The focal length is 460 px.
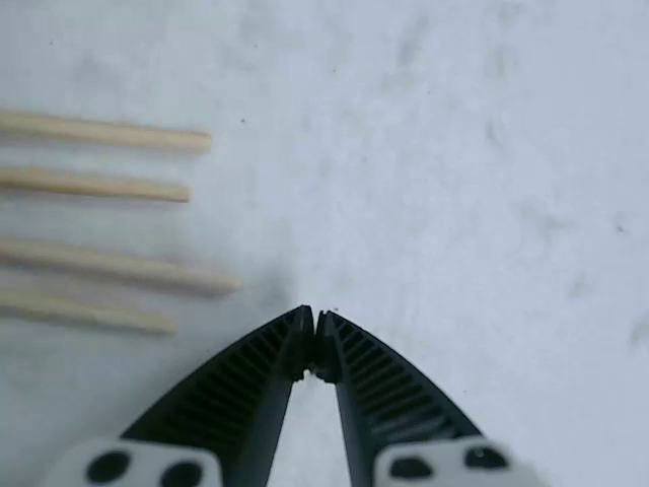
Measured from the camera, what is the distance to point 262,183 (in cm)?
14.1

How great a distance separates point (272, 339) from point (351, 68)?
3.61 inches

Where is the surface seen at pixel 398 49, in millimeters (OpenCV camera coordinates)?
(27, -64, 157)

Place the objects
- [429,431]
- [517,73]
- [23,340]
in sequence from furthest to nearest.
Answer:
[517,73], [23,340], [429,431]

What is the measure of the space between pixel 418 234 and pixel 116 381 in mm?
103

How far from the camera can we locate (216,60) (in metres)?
0.14

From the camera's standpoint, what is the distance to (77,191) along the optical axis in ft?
0.42

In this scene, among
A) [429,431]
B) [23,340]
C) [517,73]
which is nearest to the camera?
[429,431]

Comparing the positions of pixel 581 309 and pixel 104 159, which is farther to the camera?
pixel 581 309

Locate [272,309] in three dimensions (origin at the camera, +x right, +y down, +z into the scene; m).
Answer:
(-0.014, 0.023, 0.142)

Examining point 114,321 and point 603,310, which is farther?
point 603,310

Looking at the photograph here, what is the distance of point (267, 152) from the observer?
142 millimetres

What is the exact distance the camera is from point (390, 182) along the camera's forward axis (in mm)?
155

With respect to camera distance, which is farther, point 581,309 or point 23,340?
point 581,309

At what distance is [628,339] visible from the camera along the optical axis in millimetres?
185

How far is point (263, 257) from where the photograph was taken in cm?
14.1

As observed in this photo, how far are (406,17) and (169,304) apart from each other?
0.401ft

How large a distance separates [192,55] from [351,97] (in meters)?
0.05

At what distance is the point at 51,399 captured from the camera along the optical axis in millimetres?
123

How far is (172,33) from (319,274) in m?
0.08

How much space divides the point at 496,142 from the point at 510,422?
0.332 ft

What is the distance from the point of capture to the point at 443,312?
16.0cm

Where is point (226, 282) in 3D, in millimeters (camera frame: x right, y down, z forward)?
(-28, 14, 138)
